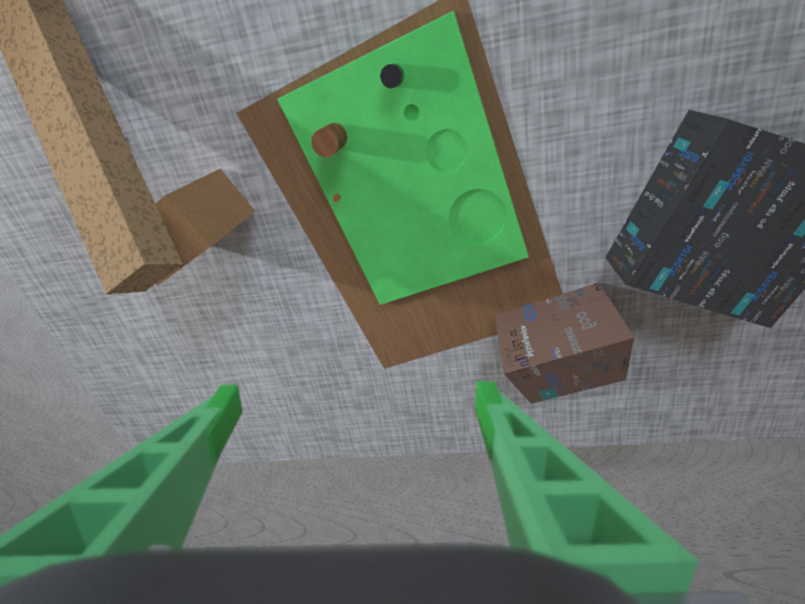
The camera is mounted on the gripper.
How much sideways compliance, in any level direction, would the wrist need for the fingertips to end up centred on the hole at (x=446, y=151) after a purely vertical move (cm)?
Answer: 1.7cm
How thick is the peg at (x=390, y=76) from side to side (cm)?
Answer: 1.7cm
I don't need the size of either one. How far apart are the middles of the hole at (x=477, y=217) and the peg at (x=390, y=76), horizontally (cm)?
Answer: 14.3cm
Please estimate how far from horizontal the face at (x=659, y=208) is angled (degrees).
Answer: 90°
